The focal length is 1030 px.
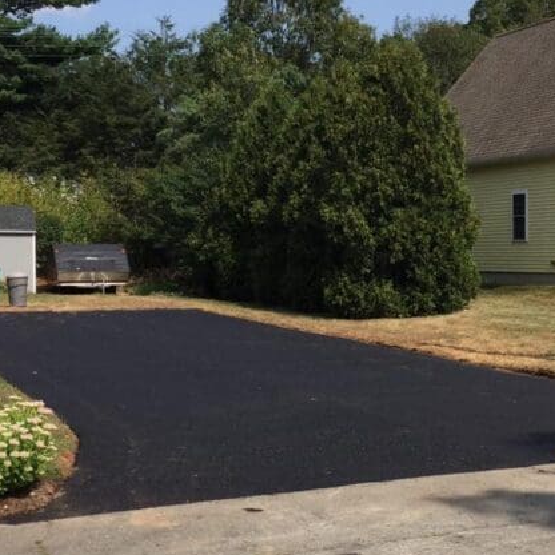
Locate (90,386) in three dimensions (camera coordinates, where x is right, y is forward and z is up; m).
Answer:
(-2.19, 12.25, -1.28)

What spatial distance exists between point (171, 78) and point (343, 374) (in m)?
45.2

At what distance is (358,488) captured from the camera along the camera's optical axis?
7.18m

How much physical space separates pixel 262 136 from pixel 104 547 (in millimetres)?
22010

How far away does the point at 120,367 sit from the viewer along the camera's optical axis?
14.0 metres

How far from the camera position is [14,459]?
269 inches

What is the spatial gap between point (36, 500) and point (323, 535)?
2109mm

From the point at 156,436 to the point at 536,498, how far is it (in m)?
3.63

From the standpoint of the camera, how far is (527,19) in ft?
199

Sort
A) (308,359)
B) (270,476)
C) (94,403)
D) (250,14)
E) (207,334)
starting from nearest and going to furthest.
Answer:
(270,476), (94,403), (308,359), (207,334), (250,14)

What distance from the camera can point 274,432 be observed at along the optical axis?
9225 mm

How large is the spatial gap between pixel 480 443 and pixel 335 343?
338 inches

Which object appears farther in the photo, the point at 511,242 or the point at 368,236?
the point at 511,242

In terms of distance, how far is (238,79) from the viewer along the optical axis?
33.8m

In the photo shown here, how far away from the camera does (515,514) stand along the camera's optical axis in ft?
21.0

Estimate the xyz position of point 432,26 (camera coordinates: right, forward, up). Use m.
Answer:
(8.25, 54.80, 13.32)

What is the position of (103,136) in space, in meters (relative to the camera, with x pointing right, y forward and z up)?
(-8.22, 50.12, 6.66)

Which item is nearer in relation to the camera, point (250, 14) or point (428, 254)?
point (428, 254)

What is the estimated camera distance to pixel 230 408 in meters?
10.5

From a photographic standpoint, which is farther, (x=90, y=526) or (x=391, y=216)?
(x=391, y=216)

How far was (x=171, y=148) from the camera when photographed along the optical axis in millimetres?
36532

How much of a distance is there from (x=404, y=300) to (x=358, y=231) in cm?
175

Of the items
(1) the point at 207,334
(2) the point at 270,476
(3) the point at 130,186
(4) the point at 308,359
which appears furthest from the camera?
(3) the point at 130,186
